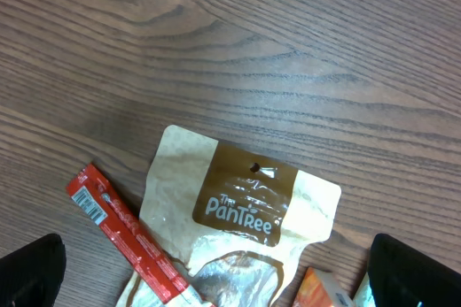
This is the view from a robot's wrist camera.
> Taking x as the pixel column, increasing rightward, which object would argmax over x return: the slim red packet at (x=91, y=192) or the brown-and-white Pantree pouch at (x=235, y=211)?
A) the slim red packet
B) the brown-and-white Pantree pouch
B) the brown-and-white Pantree pouch
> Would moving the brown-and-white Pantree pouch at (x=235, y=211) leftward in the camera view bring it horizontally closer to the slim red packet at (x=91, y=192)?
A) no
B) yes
B) yes
